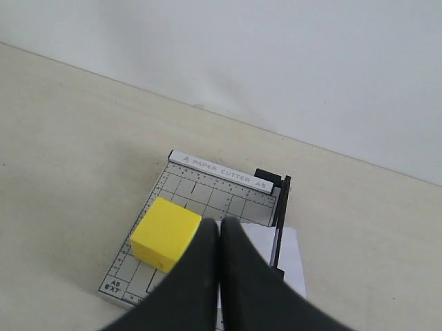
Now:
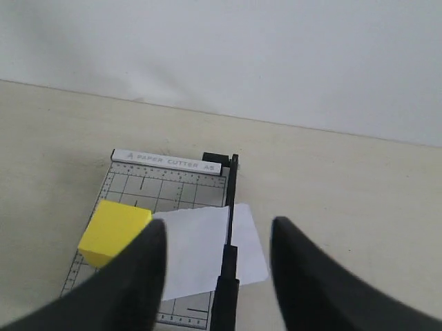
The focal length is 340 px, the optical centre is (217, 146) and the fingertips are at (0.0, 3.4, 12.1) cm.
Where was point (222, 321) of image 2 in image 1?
out of view
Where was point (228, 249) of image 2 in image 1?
[274, 272]
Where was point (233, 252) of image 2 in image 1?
[279, 275]
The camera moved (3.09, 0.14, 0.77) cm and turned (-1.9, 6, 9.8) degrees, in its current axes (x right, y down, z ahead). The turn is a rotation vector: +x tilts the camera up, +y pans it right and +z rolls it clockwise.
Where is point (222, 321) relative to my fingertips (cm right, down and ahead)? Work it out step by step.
Same point in image 1: out of view, so can't triangulate
Depth: about 28.0 cm
Right of the camera: about 0.4 cm
Down from the camera: about 14.2 cm
Offset = (right, down, depth) - fingertips = (0.4, 14.2, 28.0) - (0.0, 3.4, 12.1) = (0.4, 10.8, 15.9) cm
Between the fingers? no
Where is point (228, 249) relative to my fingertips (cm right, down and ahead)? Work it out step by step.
Same point in image 1: (274, 272)
Lens distortion: small
Corrected for the turn = (274, 272) rotated by (1.9, -6, -9.8) degrees = (257, 249)
Parallax in x = 257 - 228 = 29 px
Pixels from centre = 257 - 217 = 40 px
Depth = (focal length * move right - pixels from centre * move ahead) / parallax = (340 * 3.09 - 40 * 0.77) / 29 = (1050.6 - 30.8) / 29 = 1019.8 / 29 = 35.2 cm
Right of the camera = (x - centre x) * depth / focal length = (228 - 217) * 35.2 / 340 = 1.1 cm
Down from the camera = (y - centre y) * depth / focal length = (249 - 146) * 35.2 / 340 = 10.7 cm
Offset = (right, down, depth) - fingertips = (1.1, 10.7, 35.2) - (0.0, 3.4, 12.1) = (1.1, 7.3, 23.1) cm
Between the fingers? no
